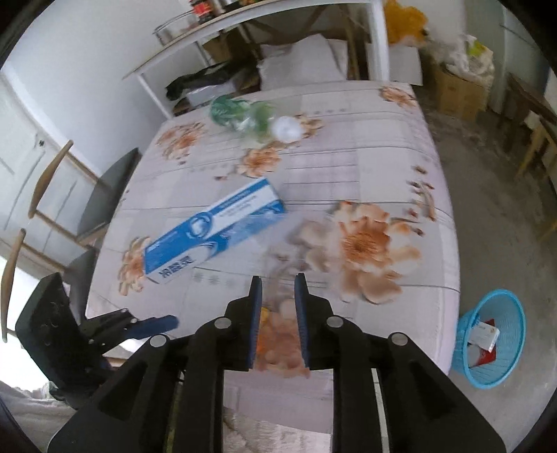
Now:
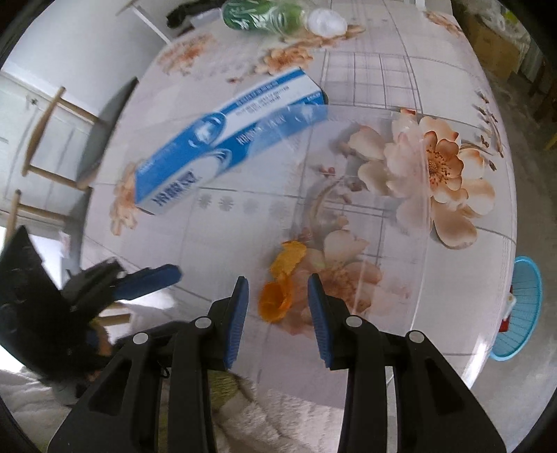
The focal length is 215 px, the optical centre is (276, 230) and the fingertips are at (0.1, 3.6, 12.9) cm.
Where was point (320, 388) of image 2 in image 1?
[290, 416]
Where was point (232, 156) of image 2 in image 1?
[218, 246]
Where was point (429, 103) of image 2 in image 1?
[367, 190]
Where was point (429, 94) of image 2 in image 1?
[368, 182]
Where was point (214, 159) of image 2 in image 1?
[205, 248]
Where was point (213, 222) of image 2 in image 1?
[204, 292]
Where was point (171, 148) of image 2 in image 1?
[173, 235]
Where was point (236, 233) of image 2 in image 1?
[221, 301]
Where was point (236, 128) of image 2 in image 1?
[220, 227]
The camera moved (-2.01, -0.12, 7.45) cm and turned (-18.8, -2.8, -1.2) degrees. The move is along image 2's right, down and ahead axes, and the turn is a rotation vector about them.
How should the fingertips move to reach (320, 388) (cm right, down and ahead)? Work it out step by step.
In image 1: (290, 416)
Lens distortion: too large to triangulate
Depth ≈ 12.9 cm
Right of the camera ≈ 3.4 cm
Down from the camera ≈ 12.1 cm
From the fingertips = (right, down, depth) − fingertips = (3.4, 12.1, 12.9) − (0.1, 3.6, 12.9) = (3.3, 8.5, 0.0) cm
Between the fingers? no
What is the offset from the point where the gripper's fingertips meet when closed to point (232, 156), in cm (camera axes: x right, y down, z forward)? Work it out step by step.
In image 1: (218, 246)
Lens distortion: too large to triangulate
Depth ≈ 17.5 cm
Right of the camera ≈ -3.8 cm
Down from the camera ≈ -6.3 cm
From the fingertips = (right, down, depth) − fingertips = (-3.8, -6.3, 17.5) − (0.1, 3.6, 12.9) = (-3.9, -9.9, 4.6) cm
Between the fingers? no
